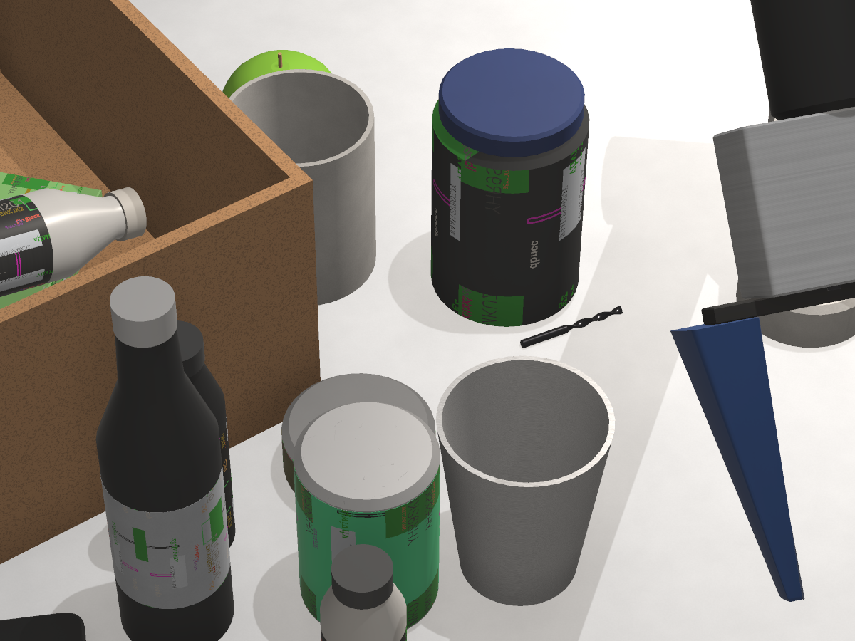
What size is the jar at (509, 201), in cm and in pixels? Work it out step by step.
True size ~ 16.4 cm
Edge pixels: (508, 326), (511, 48)
Size in the image = sqrt((511 - 508)**2 + (326 - 48)**2) = 278 px
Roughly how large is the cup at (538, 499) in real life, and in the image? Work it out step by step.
True size ~ 13.2 cm
Edge pixels: (514, 356), (555, 596)
Size in the image = sqrt((555 - 514)**2 + (596 - 356)**2) = 243 px
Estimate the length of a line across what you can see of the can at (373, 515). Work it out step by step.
True size ~ 7.2 cm
Edge pixels: (296, 515), (439, 515)
Size in the image = 439 - 296 = 143 px
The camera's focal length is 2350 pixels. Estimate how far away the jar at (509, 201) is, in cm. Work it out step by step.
Distance = focal length * true size / size in the image = 2350 * 16.4 / 278 = 138.6 cm
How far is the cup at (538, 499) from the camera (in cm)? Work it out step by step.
Distance = focal length * true size / size in the image = 2350 * 13.2 / 243 = 127.7 cm
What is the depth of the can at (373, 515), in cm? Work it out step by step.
Distance = focal length * true size / size in the image = 2350 * 7.2 / 143 = 118.3 cm
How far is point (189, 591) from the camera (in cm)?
118.9
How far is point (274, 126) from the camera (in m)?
1.416
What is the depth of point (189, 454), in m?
1.127
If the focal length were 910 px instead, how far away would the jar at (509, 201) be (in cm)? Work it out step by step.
Distance = focal length * true size / size in the image = 910 * 16.4 / 278 = 53.7 cm
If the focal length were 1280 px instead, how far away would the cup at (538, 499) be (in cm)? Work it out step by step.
Distance = focal length * true size / size in the image = 1280 * 13.2 / 243 = 69.5 cm
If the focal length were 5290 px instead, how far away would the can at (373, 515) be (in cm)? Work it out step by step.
Distance = focal length * true size / size in the image = 5290 * 7.2 / 143 = 266.3 cm
